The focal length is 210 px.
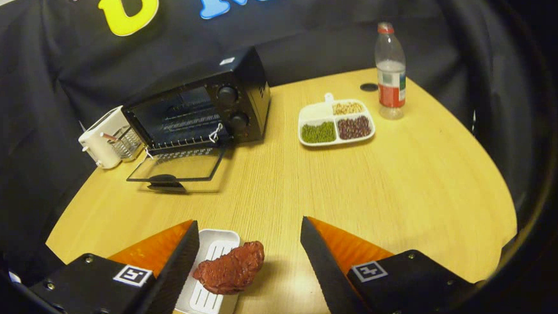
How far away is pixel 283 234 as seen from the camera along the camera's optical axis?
266mm

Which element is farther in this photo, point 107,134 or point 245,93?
point 107,134

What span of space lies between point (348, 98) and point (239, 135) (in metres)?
0.288

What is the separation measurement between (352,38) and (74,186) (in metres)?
1.725

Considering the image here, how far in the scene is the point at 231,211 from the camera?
1.055ft

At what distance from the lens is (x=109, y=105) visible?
727mm

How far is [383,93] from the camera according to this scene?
1.141ft

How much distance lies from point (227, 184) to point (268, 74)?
0.473 m

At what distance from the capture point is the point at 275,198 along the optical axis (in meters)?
0.322

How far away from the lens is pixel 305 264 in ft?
0.734

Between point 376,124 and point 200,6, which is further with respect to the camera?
point 200,6

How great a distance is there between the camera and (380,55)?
299 mm

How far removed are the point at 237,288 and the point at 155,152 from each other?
0.455 m

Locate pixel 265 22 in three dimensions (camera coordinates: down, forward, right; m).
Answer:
(-0.486, 0.526, -0.025)

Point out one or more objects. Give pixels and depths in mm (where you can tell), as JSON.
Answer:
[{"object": "electric oven", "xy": [199, 107], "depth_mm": 574}, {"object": "white divided plate", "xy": [337, 123], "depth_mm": 401}, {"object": "upright clear bottle", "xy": [391, 72]}, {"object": "white toaster", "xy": [103, 143], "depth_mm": 501}, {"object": "round wooden table", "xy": [410, 184], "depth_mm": 262}, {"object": "white ridged tray", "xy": [200, 301]}]

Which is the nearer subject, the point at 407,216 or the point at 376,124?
the point at 407,216

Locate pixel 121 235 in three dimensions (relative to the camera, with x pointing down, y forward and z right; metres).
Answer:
(0.209, 0.320, -0.328)

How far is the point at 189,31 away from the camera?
542mm
